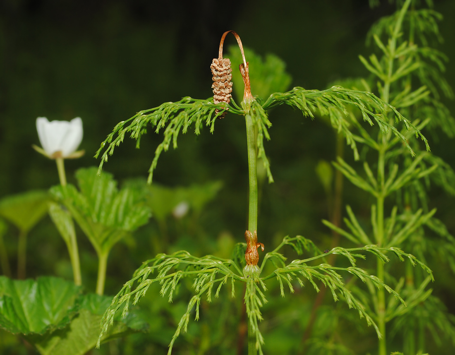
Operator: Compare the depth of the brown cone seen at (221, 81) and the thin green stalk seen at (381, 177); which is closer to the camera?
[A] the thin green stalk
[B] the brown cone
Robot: [B]
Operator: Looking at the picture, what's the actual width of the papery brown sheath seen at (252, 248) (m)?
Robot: 0.006 meters
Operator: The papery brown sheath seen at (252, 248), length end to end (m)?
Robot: 0.011 meters
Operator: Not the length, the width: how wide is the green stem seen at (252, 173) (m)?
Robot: 0.003 meters
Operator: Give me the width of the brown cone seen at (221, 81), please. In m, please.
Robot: 0.006 meters
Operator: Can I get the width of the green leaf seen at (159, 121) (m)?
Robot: 0.014 meters
